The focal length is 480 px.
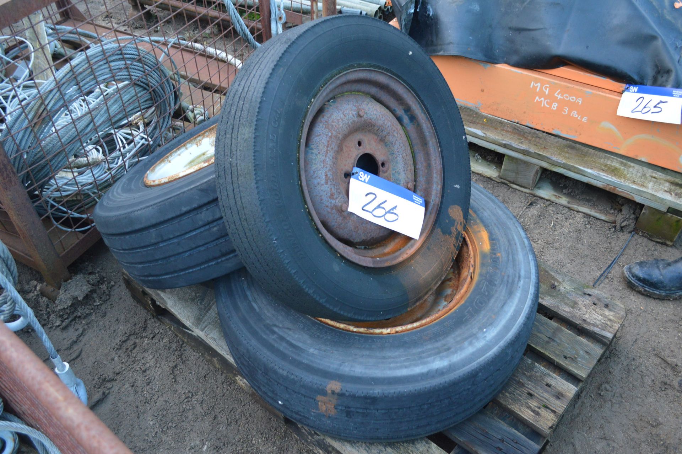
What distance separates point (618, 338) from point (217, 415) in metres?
1.99

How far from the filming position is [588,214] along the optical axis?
10.0ft

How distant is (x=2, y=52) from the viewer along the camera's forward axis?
10.7 feet

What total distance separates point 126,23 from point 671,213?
15.2 ft

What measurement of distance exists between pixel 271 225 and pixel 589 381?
1781 mm

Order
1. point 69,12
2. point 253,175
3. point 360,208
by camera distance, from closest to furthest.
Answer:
point 253,175, point 360,208, point 69,12

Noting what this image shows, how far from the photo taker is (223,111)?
59.0 inches

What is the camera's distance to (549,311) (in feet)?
7.23

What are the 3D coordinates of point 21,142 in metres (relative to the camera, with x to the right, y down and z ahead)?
(-1.63, -0.43, 2.47)

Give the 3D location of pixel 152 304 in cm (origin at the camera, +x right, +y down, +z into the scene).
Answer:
(-91, 37, 233)

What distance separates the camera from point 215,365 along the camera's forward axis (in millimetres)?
2191

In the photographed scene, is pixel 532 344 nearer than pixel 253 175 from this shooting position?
No

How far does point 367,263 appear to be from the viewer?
5.57 ft

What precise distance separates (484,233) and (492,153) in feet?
4.75

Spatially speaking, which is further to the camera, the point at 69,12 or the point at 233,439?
the point at 69,12

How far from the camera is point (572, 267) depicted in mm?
2785

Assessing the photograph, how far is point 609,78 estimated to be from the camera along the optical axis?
8.93 ft

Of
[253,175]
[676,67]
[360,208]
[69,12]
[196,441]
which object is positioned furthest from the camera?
[69,12]

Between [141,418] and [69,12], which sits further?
[69,12]

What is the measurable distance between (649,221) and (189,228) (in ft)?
8.58

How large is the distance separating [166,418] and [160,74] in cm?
200

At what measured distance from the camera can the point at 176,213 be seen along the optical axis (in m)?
1.68

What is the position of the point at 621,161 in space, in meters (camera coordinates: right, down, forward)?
(1.65, -0.38, 2.84)
